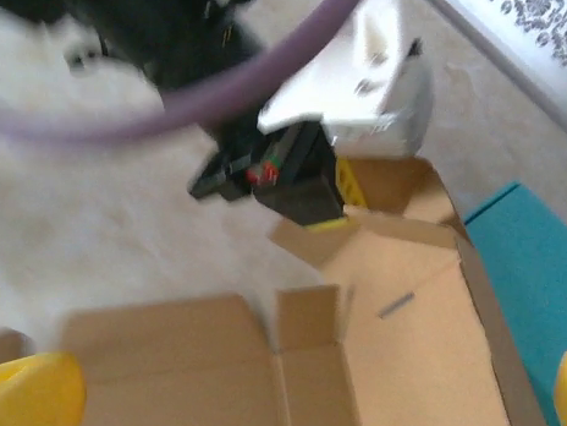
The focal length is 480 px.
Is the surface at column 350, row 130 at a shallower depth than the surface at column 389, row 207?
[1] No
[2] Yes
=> 2
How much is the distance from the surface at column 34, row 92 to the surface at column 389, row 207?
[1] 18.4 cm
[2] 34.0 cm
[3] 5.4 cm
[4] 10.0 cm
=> 2
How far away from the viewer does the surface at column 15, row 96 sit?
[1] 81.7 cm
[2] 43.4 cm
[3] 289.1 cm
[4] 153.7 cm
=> 2
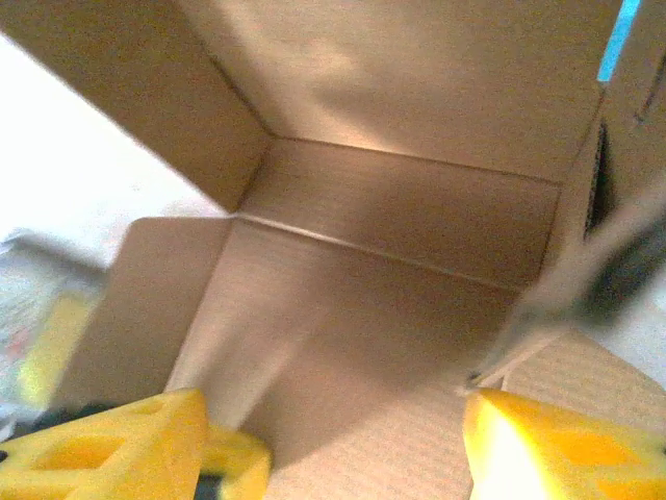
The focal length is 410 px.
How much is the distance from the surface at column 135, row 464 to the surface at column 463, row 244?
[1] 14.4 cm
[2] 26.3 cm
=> 1
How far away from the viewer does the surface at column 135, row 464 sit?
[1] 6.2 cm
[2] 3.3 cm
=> 1
